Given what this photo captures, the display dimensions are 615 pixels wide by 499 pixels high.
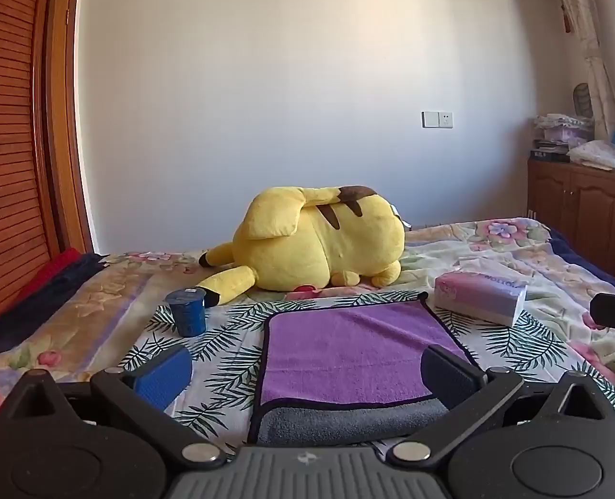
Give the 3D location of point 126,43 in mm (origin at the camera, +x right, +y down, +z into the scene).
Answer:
(-932, -1078, 1450)

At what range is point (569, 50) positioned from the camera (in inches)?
55.94

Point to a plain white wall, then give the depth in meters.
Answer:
(305, 77), 1.556 meters

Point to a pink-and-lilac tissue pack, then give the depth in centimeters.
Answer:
(478,295), 52.1 centimeters

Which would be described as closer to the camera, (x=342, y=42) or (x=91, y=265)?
(x=91, y=265)

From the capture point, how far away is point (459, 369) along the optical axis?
0.320 ft

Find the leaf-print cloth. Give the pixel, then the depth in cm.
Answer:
(219, 340), 52.2 cm

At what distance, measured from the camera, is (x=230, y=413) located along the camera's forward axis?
35.1 centimetres

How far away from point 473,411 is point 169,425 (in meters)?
0.068

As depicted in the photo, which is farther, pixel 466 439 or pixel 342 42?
pixel 342 42

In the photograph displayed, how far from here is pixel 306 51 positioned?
152.2 centimetres

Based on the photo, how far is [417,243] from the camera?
3.232 ft

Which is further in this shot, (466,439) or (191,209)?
(191,209)

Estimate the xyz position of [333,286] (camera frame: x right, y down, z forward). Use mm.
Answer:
(56, 79, 759)

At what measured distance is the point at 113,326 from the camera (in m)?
0.573

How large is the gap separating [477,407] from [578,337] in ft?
1.888

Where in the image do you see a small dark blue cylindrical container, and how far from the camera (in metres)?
(185, 311), 0.519 metres

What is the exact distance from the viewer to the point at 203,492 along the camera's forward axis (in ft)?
0.159

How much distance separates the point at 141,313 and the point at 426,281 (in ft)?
1.935

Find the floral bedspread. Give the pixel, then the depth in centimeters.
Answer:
(545, 259), 80.4 centimeters

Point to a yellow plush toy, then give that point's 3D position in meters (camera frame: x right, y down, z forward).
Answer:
(320, 244), at (0.027, -0.009, 0.736)

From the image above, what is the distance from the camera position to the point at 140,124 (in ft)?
5.176

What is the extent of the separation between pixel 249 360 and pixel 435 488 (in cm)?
44.6
